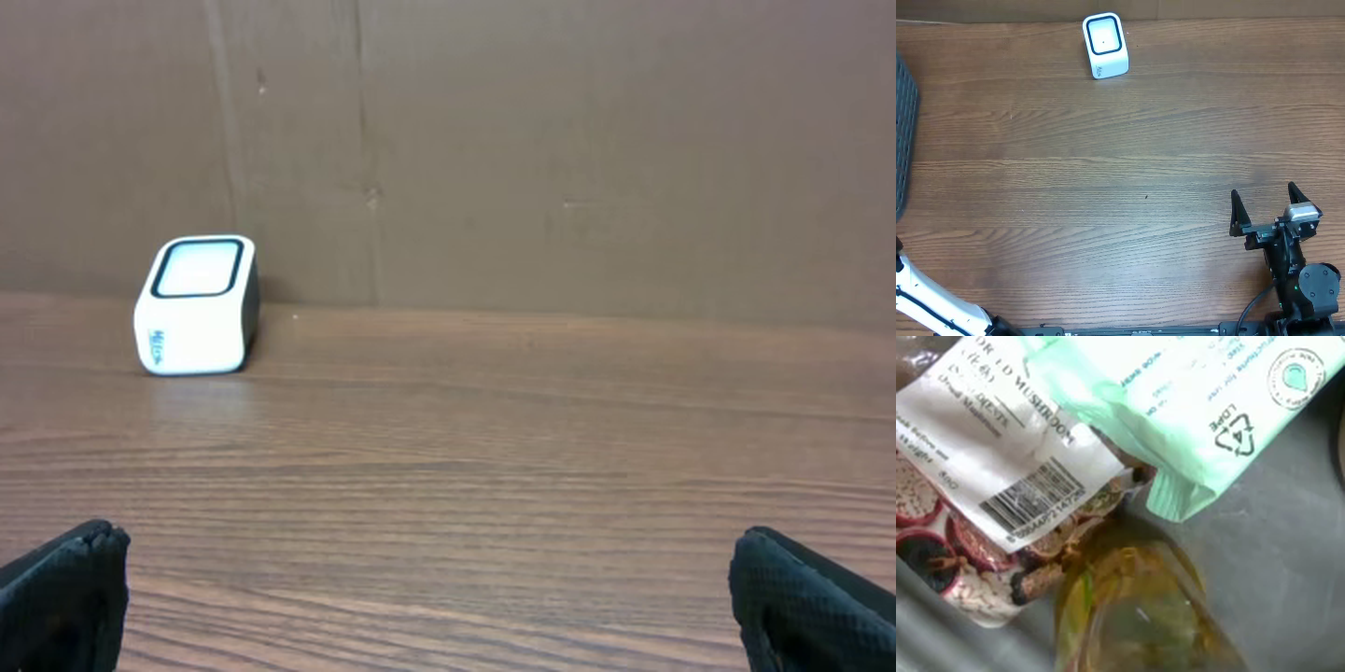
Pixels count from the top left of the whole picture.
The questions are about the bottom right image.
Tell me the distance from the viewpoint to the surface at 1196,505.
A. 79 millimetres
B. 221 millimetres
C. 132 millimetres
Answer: C
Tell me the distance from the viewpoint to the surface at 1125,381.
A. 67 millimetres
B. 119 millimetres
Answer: B
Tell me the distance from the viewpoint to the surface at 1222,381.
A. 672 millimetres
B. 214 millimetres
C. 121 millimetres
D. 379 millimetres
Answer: C
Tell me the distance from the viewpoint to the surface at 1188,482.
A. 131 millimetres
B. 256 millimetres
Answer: A
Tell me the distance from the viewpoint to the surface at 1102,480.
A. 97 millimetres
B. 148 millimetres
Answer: B
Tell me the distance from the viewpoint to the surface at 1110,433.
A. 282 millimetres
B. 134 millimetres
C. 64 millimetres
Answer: B
